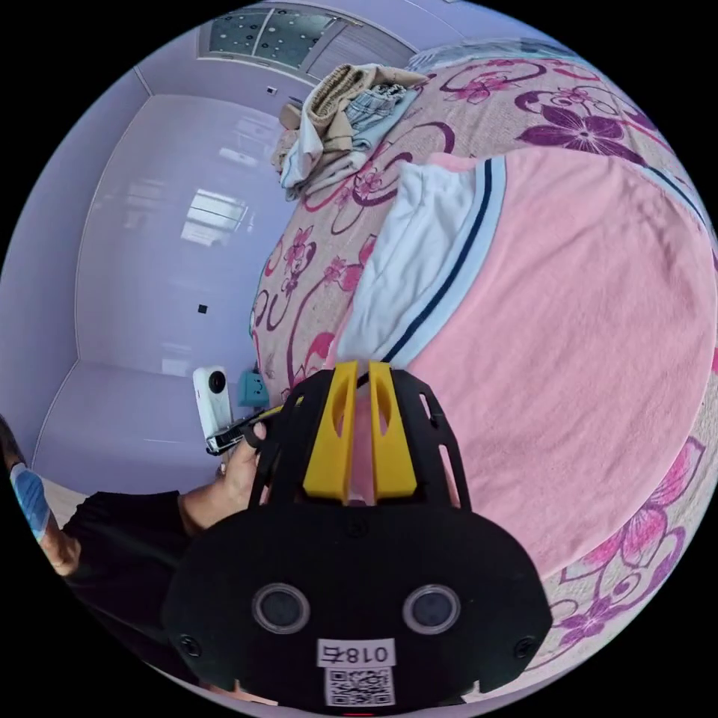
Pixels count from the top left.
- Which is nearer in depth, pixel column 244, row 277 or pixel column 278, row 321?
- pixel column 278, row 321
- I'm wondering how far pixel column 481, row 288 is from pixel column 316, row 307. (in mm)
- about 269 millimetres
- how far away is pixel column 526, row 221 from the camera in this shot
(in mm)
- about 112 millimetres
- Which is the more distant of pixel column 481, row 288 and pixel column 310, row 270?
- pixel column 310, row 270
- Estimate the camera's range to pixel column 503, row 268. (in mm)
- about 129 millimetres
